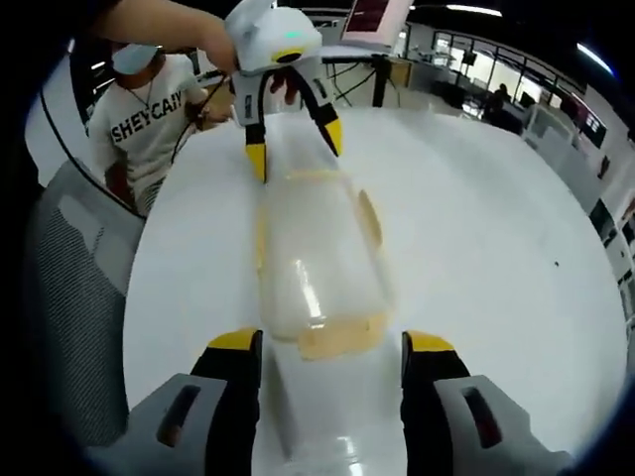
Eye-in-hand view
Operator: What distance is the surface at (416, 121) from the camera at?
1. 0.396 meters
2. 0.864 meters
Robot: 1
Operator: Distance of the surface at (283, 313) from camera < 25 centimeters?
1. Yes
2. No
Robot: 1
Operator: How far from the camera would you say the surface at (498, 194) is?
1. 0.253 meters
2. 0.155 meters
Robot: 1
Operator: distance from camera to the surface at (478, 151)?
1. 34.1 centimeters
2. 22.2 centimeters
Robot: 1
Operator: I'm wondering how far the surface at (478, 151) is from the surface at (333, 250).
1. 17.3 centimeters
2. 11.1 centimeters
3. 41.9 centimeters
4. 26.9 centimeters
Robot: 3
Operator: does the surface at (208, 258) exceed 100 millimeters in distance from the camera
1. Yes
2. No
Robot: 1
